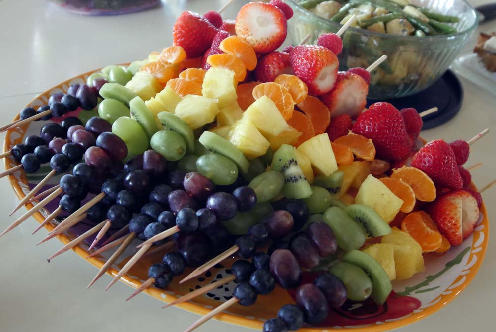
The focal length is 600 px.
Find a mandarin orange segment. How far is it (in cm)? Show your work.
Pixel: (416, 182)
Endpoints: (394, 169), (435, 196)
Size in pixels = sqrt((435 - 394)^2 + (196 - 169)^2) = 49 px
True size: about 3.9 cm
Depth = focal length * true size / size in pixels = 600 * 3.9 / 49 = 47.8 cm
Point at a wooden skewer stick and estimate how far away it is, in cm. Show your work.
Pixel: (201, 291)
Endpoints: (162, 307), (235, 276)
Size in pixels = sqrt((235 - 162)^2 + (307 - 276)^2) = 79 px
True size: about 5.0 cm
Depth = focal length * true size / size in pixels = 600 * 5.0 / 79 = 38.0 cm
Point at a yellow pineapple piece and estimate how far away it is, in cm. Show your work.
Pixel: (379, 198)
Endpoints: (361, 184), (397, 213)
Size in pixels = sqrt((397 - 361)^2 + (213 - 184)^2) = 46 px
True size: about 3.4 cm
Depth = focal length * true size / size in pixels = 600 * 3.4 / 46 = 44.3 cm
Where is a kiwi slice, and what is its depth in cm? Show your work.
Pixel: (372, 273)
Endpoints: (353, 250), (388, 296)
Size in pixels = sqrt((388 - 353)^2 + (296 - 250)^2) = 58 px
True size: about 3.8 cm
Depth = focal length * true size / size in pixels = 600 * 3.8 / 58 = 39.3 cm
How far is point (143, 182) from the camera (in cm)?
41.5
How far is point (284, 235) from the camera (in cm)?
41.0
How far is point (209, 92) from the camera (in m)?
0.465
